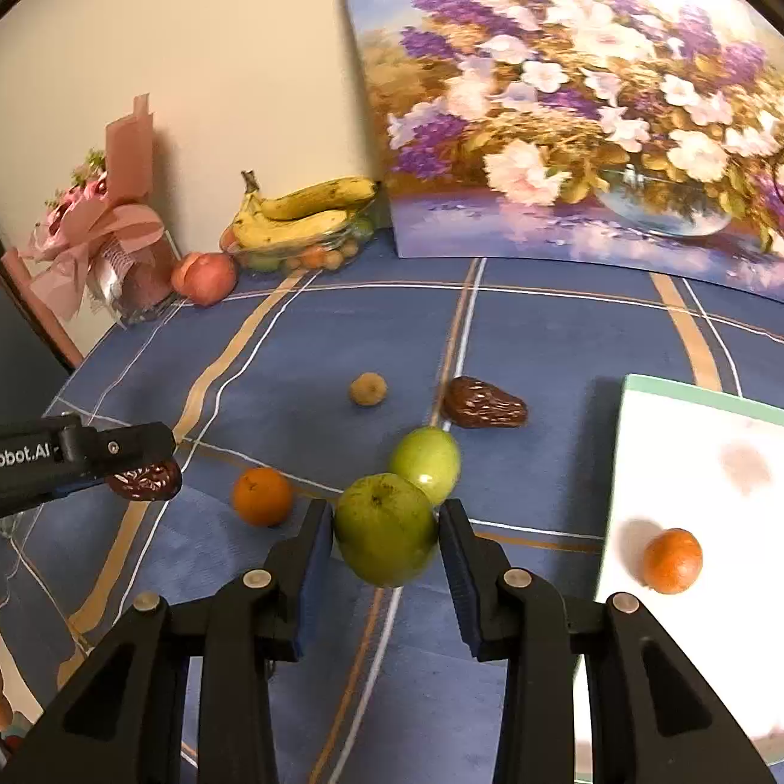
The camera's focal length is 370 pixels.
If the flower painting had been mistakenly moved to exactly where the green apple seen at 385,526 is, which way would it need to go back in the image, left or right? right
Suppose the picture is spun 180°: on which side of the green apple does the flower painting land, right or left? left
Which of the green apple or the small yellow fruit seen at 368,388 sits with a smaller gap to the image's lower border? the green apple
Which of the flower painting or the green apple survives longer if the picture is cropped downward from its top? the green apple
